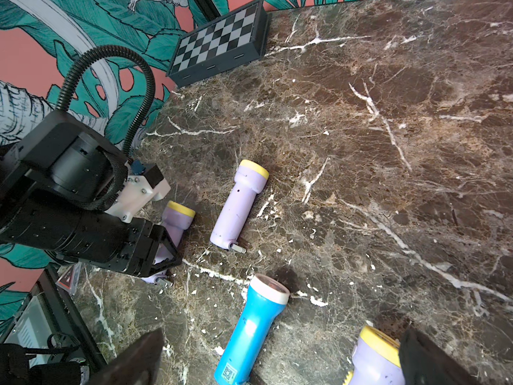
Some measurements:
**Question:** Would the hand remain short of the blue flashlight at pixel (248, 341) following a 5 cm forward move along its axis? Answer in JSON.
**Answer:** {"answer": true}

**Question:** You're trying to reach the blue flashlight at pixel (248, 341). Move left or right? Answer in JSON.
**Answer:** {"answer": "left"}

